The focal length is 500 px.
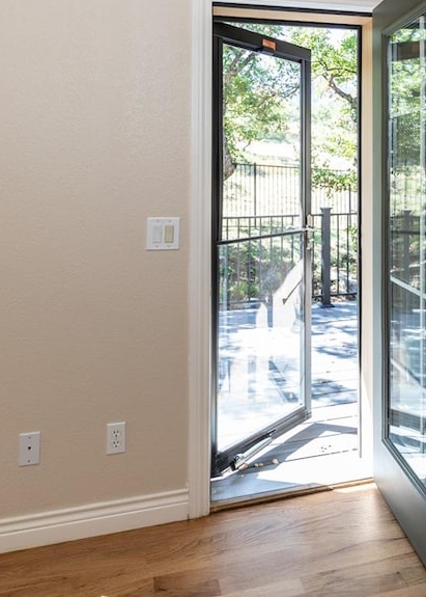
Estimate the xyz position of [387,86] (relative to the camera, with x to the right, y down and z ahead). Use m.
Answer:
(0.73, -0.88, 2.00)

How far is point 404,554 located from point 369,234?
1315mm

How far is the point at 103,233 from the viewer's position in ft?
6.56

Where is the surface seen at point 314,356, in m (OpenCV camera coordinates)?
(0.89, 0.49, 4.45)

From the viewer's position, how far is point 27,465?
2040 millimetres

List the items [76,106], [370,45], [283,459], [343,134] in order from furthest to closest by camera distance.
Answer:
1. [343,134]
2. [283,459]
3. [370,45]
4. [76,106]

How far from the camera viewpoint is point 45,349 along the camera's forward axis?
6.59 feet

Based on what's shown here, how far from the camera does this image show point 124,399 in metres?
2.11

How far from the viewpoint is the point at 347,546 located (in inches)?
79.6

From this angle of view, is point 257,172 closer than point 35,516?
No

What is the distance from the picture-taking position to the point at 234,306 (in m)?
2.61

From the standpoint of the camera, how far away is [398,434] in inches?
83.7

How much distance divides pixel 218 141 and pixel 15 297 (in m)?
1.16

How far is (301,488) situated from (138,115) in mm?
1800

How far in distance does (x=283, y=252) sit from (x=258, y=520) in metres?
1.33

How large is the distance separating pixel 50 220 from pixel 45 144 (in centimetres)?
29

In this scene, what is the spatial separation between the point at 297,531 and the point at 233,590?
418mm

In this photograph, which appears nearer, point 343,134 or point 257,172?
point 257,172

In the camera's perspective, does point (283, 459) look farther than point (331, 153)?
No

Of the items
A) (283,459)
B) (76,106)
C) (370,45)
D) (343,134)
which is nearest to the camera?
(76,106)

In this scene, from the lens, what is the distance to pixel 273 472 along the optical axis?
257 centimetres

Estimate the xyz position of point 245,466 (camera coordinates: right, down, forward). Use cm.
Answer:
(16, 83, 263)

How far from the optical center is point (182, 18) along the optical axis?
1.94 metres
